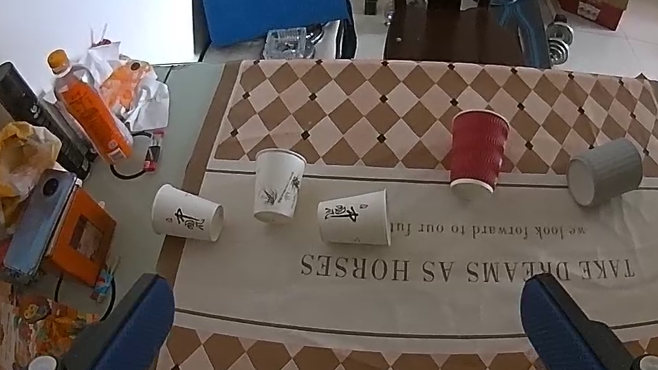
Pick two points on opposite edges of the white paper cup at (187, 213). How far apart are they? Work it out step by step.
Actual size ≈ 6.1 cm
Edges: (183, 237), (191, 193)
Size in the image = √((191 - 183)² + (237 - 193)²) = 45 px
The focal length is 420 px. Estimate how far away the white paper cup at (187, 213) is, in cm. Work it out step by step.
Depth = focal length · actual size / size in the image = 420 · 6.1 / 45 = 56.9 cm
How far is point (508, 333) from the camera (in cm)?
47.4
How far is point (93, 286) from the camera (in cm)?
52.6
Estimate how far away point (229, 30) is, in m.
1.218
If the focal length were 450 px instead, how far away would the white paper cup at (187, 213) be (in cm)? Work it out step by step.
Depth = focal length · actual size / size in the image = 450 · 6.1 / 45 = 61.0 cm
